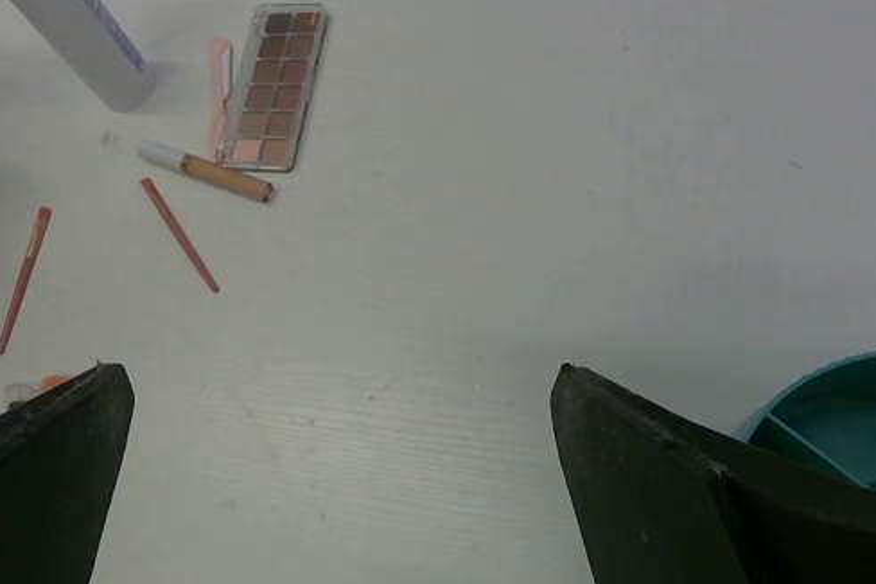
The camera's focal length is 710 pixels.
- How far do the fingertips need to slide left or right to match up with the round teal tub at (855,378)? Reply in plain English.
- It comes to 8.0 in right.
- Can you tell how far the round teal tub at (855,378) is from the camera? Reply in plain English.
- Estimated at 10.8 in.
